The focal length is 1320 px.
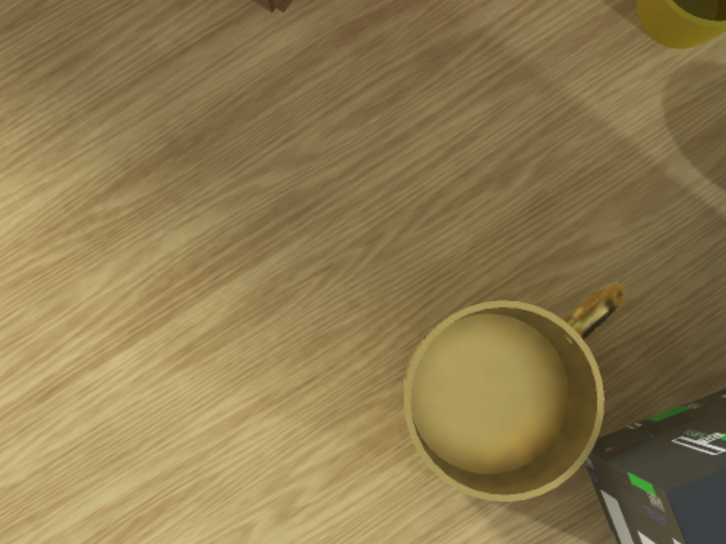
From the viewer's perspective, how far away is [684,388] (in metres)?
0.688

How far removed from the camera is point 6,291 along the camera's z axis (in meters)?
0.701

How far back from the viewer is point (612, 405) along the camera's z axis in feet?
2.259

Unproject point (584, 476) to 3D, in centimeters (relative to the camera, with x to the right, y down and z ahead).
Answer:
(11.6, 10.7, 68.7)

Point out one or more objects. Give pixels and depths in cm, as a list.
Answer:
- mug [508, 395]: 68.6 cm

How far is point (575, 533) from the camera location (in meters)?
0.685

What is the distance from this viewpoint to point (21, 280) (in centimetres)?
70.1

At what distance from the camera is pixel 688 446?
540 millimetres

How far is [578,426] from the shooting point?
63.0cm

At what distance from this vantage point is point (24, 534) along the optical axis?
2.274 feet
